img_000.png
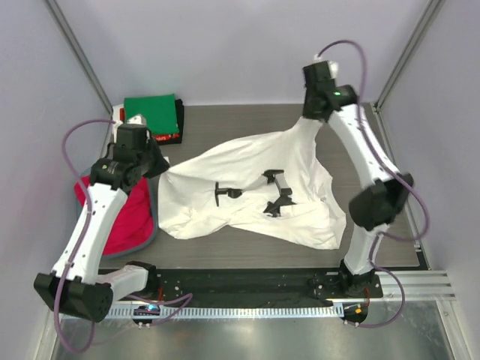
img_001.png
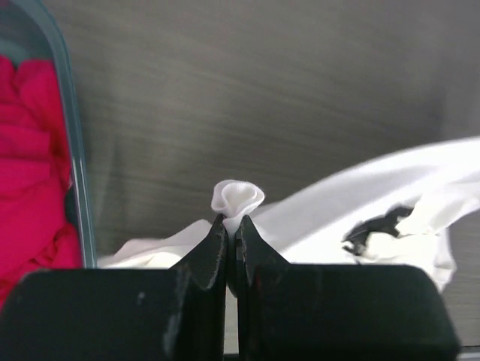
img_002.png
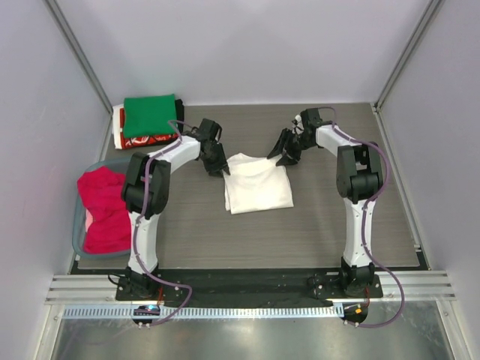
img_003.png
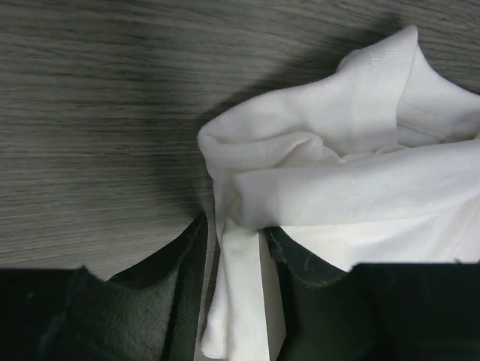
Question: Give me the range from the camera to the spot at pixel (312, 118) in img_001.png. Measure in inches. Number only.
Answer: 17.2

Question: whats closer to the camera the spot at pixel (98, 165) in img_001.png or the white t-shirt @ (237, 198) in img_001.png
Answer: white t-shirt @ (237, 198) in img_001.png

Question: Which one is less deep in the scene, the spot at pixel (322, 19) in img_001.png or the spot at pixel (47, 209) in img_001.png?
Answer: spot at pixel (47, 209) in img_001.png

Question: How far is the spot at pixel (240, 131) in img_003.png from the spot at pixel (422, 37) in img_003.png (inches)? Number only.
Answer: 3.8

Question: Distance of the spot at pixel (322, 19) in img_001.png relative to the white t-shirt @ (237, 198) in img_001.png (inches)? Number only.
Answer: 15.4

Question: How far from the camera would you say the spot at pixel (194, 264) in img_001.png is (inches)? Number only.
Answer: 3.3

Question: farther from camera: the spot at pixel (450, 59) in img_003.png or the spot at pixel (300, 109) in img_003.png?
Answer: spot at pixel (450, 59) in img_003.png

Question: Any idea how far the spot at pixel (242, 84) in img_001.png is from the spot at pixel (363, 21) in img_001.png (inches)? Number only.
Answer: 9.1

